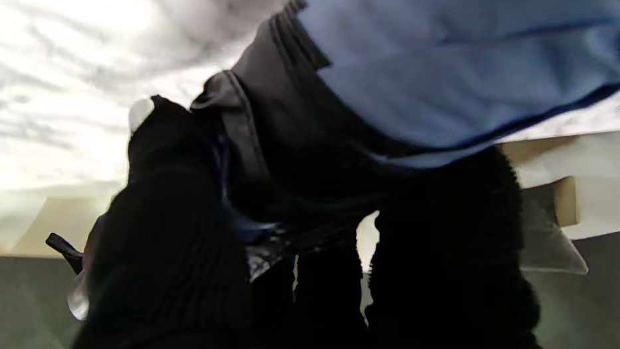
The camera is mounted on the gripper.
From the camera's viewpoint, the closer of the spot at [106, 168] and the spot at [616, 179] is the spot at [106, 168].
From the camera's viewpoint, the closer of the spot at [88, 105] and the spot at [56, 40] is the spot at [56, 40].
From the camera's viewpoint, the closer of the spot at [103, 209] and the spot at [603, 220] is the spot at [603, 220].
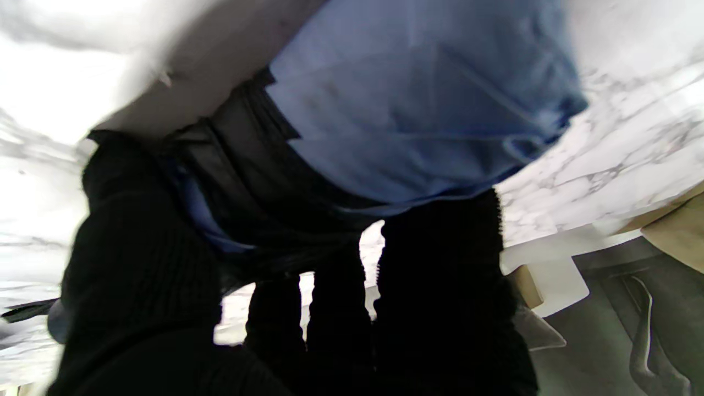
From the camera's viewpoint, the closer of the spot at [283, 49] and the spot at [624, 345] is the spot at [283, 49].
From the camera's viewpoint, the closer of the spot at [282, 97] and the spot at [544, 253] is the spot at [282, 97].
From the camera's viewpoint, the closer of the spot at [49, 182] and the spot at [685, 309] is the spot at [49, 182].
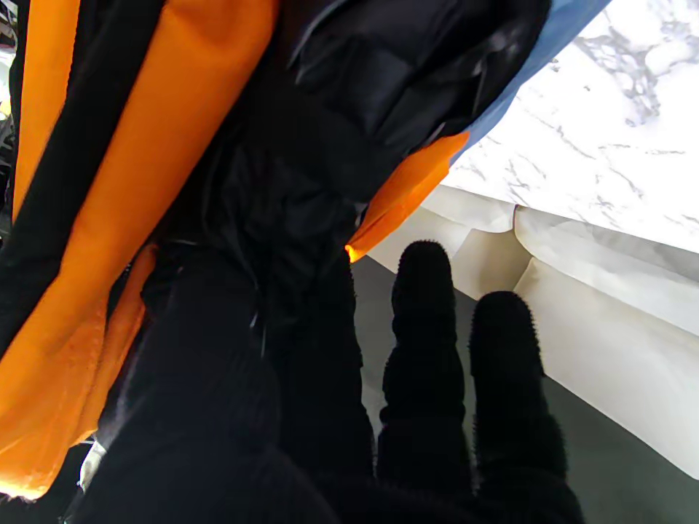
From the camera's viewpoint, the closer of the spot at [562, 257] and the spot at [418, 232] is the spot at [562, 257].
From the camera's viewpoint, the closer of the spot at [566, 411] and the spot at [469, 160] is the spot at [469, 160].
